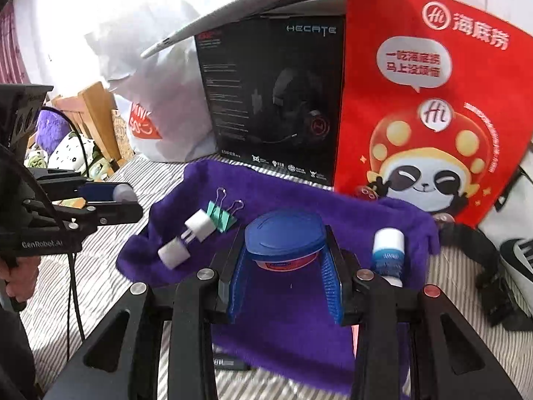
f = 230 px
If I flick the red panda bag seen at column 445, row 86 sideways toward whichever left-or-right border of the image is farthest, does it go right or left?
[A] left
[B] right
A

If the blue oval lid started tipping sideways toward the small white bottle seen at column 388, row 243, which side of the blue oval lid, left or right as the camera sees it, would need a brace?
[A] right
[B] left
A

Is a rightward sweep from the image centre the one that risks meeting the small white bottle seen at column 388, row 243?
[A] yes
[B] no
A

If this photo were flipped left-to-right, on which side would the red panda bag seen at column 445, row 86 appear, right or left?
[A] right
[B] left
B

